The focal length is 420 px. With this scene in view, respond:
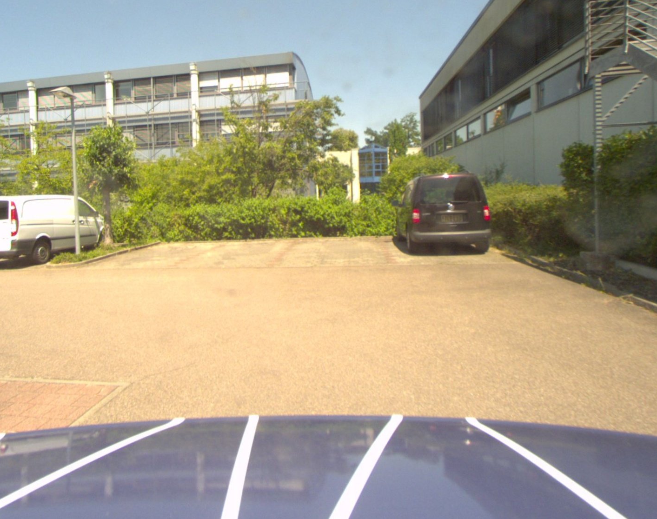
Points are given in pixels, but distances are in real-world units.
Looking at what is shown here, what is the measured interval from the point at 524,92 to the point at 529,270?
31.4ft

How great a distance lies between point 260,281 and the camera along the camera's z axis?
8.26m

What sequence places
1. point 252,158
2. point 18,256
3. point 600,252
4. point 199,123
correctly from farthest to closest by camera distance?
point 199,123, point 252,158, point 18,256, point 600,252

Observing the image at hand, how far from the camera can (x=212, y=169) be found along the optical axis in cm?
1514

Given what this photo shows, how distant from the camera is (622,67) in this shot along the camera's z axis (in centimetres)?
654

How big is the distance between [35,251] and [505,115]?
1983 cm

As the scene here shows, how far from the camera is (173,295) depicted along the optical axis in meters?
7.43

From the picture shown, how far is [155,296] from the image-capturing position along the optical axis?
7342mm

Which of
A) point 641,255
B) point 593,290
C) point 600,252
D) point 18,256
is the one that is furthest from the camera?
point 18,256

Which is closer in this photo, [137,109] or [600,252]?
[600,252]

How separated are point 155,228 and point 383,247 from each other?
832 centimetres

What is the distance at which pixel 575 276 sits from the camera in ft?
25.6

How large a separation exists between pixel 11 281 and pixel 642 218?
38.3 feet

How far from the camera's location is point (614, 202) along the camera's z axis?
6.86m

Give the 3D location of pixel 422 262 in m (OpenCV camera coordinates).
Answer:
(1.98, 0.03, 10.17)

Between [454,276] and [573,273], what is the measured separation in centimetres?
182

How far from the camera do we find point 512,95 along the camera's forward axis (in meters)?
16.9

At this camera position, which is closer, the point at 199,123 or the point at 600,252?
the point at 600,252

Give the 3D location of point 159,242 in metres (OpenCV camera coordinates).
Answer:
(-6.20, -0.59, 14.55)

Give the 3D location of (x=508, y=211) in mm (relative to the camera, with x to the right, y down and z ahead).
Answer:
(3872, -1136, 10295)

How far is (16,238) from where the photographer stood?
9380mm

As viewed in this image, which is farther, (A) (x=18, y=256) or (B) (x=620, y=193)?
(A) (x=18, y=256)

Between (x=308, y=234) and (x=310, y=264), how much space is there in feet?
14.9
